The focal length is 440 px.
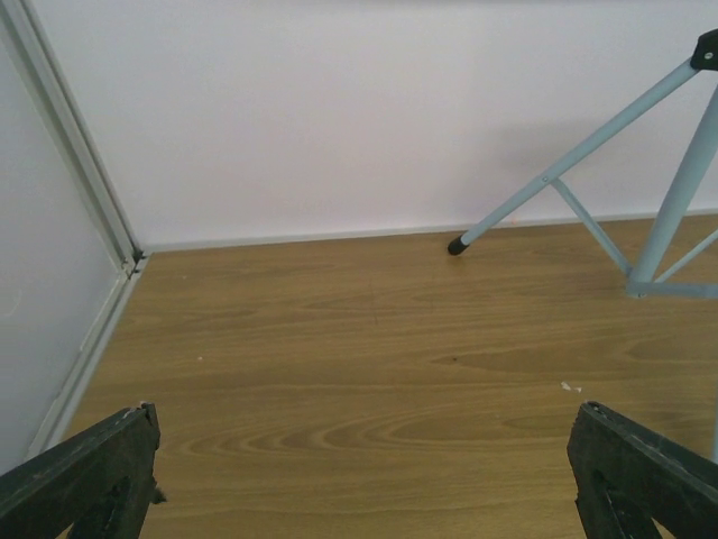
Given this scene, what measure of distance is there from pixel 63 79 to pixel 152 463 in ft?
1.748

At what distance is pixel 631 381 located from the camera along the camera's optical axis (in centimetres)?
40.7

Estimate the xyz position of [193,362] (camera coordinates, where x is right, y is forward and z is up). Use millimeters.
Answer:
(-166, 444, -89)

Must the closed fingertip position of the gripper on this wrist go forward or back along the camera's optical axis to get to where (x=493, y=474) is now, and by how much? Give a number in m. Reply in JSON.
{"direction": "forward", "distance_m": 0.251}

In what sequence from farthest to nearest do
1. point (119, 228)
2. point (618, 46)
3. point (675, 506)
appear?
point (119, 228)
point (618, 46)
point (675, 506)

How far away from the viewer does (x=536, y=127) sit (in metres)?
0.546

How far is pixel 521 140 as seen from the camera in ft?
1.826

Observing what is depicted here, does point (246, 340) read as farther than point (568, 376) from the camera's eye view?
Yes

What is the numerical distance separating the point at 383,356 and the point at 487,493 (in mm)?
154

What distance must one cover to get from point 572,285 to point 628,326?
2.91 inches

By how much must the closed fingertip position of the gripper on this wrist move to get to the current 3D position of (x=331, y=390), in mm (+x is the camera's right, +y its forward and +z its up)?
(-25, 318, -74)

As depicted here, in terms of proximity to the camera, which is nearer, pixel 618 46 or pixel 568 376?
pixel 568 376

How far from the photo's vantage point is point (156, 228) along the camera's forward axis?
1.985 feet

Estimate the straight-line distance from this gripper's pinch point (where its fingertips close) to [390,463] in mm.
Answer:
289

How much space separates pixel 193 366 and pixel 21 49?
35.5 cm

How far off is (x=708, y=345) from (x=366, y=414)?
1.145 ft

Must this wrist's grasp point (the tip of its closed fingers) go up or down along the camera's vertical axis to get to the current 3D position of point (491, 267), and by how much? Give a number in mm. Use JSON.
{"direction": "up", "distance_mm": 42}

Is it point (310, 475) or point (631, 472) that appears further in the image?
point (310, 475)

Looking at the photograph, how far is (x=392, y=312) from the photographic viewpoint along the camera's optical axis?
486 millimetres

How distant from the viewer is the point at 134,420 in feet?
0.283

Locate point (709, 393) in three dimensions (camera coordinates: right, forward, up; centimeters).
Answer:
(31.8, 39.3, -10.8)

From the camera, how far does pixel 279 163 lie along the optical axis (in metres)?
0.556

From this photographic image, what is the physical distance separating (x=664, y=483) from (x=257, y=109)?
525mm

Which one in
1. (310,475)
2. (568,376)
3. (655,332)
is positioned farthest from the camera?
(655,332)

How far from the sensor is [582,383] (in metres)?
0.407

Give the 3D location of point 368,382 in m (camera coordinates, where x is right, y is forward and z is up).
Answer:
(0.011, 0.418, -0.102)

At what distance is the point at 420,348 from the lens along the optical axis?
44.5 cm
